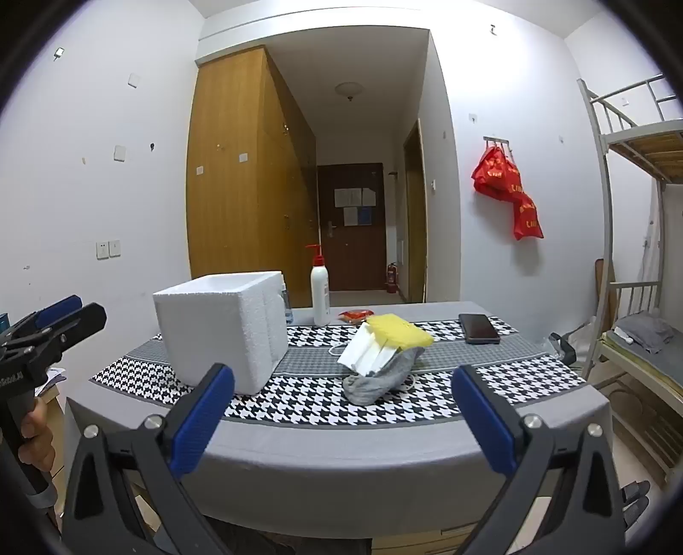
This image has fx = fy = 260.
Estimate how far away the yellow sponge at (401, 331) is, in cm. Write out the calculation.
Actual span: about 12.1 cm
Edge pixels: (367, 323), (433, 340)
Span in pixels = sqrt((433 - 367)^2 + (340 - 323)^2) = 68 px
Distance = focal length * actual span / span in pixels = 260 * 12.1 / 68 = 46.3 cm
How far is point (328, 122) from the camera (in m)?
3.21
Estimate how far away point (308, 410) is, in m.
0.33
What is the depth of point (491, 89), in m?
1.18
